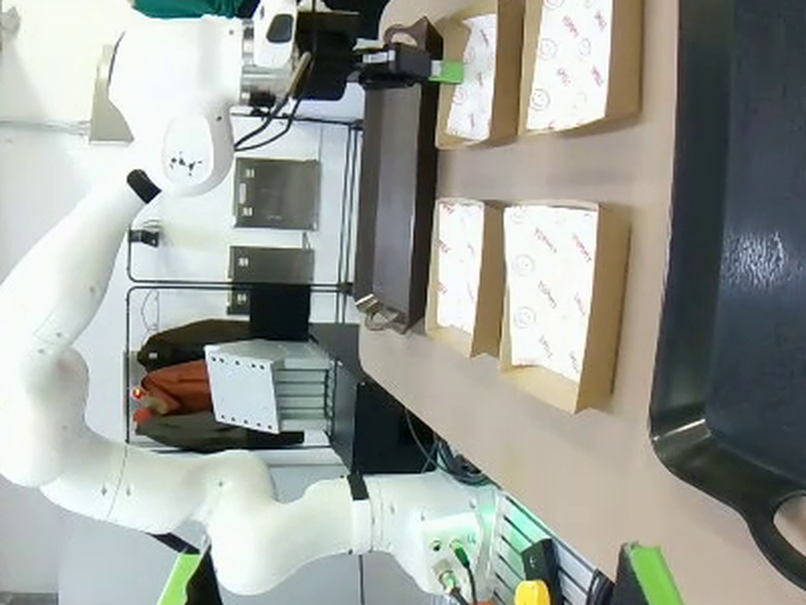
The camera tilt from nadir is 73 degrees.
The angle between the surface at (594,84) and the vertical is 87 degrees.
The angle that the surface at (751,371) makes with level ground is 2 degrees.
